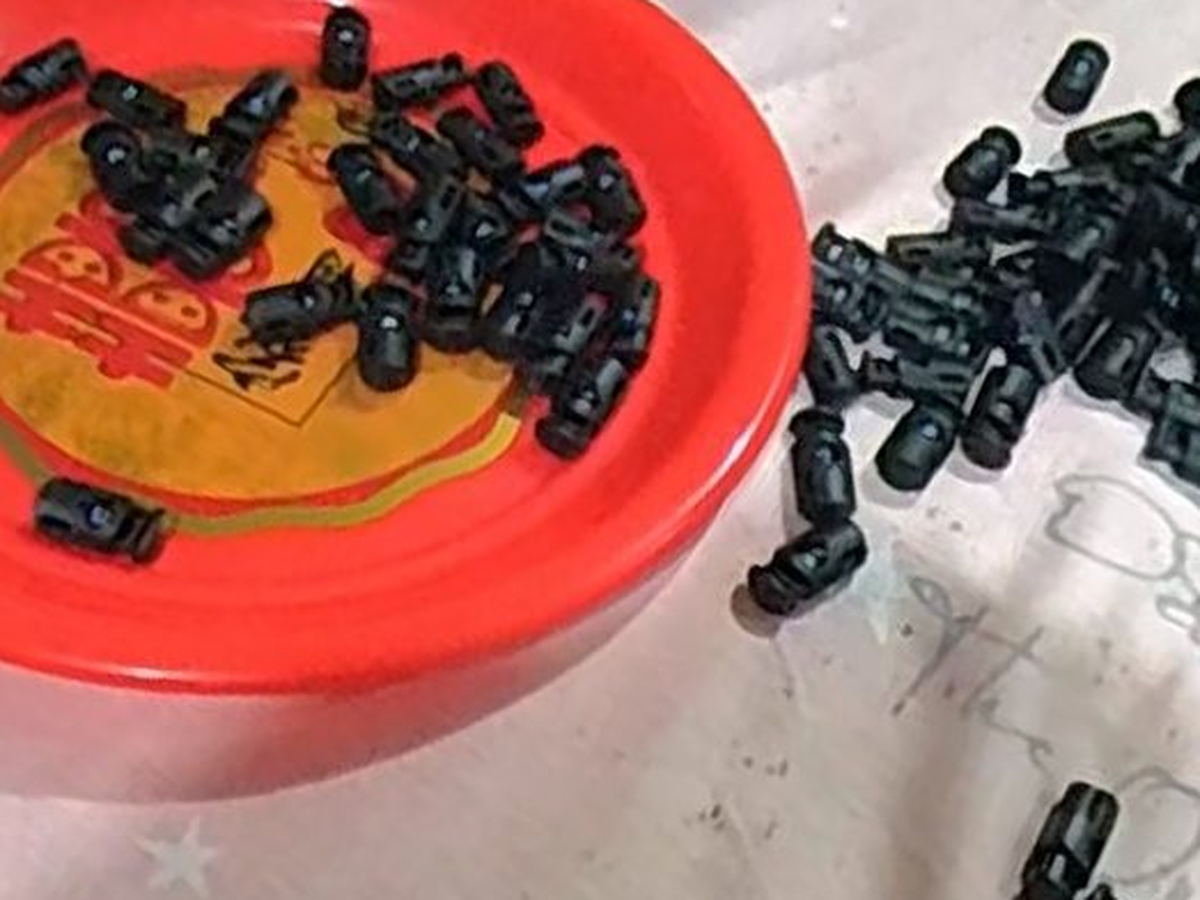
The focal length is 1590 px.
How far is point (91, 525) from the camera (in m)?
0.339
